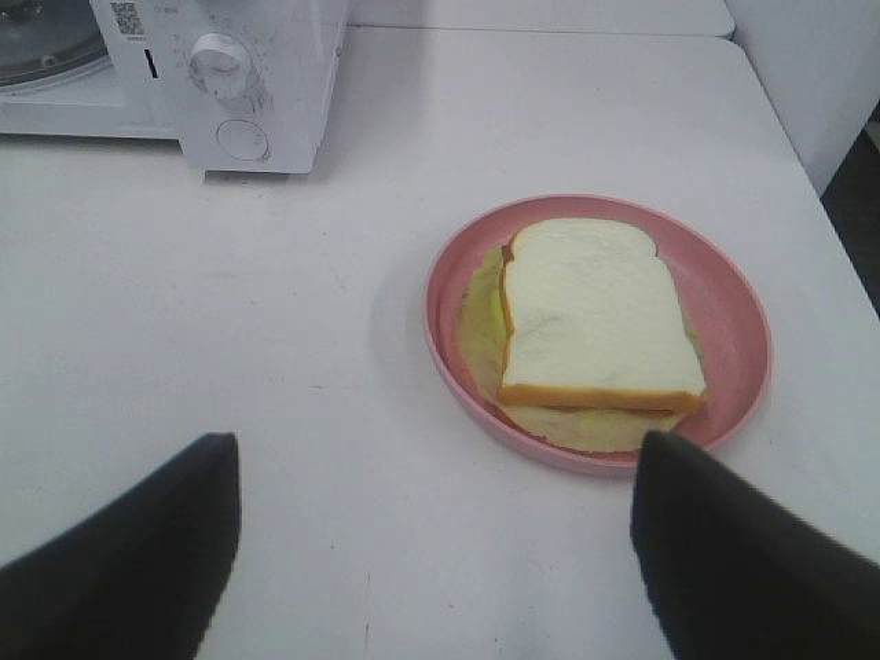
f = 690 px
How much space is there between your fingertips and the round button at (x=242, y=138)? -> approx 42.6 cm
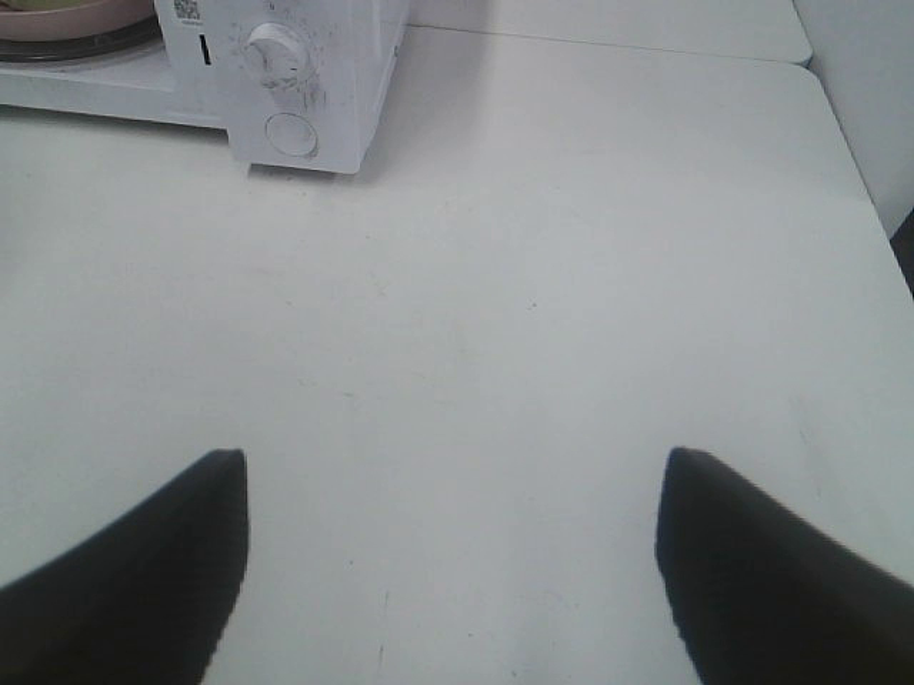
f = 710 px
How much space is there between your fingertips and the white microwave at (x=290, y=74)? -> approx 38.0 cm
